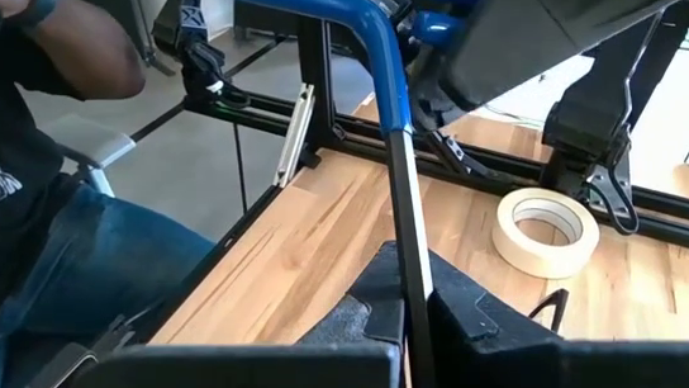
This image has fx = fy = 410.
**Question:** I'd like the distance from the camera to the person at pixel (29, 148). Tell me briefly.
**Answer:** The estimated depth of the person at pixel (29, 148) from the camera is 24.8 in.

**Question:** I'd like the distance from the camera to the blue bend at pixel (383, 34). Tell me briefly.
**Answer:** The estimated depth of the blue bend at pixel (383, 34) from the camera is 4.1 in.

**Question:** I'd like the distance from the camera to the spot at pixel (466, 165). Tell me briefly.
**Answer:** The estimated depth of the spot at pixel (466, 165) from the camera is 22.0 in.

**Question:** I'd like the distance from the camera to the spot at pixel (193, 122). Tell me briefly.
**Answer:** The estimated depth of the spot at pixel (193, 122) from the camera is 90.8 in.

